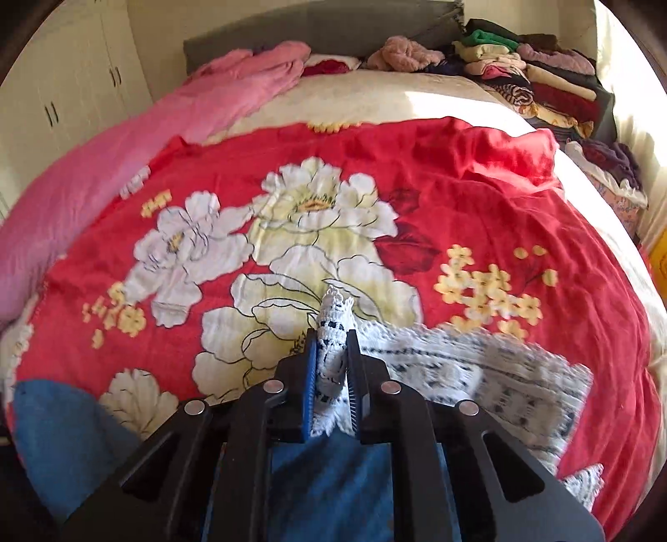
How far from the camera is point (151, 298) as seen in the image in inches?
7.63

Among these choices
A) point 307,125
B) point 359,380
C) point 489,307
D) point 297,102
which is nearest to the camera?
point 359,380

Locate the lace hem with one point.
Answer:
(459, 359)

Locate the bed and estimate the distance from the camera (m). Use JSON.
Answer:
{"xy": [480, 200], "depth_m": 0.225}

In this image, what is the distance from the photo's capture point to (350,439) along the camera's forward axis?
11.0 cm

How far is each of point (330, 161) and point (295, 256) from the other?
0.142 meters

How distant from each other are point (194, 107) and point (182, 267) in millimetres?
575

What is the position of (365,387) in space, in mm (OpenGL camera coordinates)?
(11, -37, -79)

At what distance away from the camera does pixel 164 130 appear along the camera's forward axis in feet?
1.441

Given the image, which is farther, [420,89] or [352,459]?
[420,89]

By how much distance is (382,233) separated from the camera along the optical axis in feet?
0.697

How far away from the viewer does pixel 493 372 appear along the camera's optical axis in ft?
0.377

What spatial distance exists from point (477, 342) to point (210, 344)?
0.570 ft

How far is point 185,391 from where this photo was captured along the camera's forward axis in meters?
0.142

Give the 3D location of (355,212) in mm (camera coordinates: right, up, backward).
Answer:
(23, 58, -231)

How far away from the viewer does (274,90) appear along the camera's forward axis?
0.775 meters

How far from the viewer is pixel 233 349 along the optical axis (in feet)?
0.522

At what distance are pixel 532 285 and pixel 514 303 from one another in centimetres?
2.8

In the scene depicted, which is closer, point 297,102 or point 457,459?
point 457,459
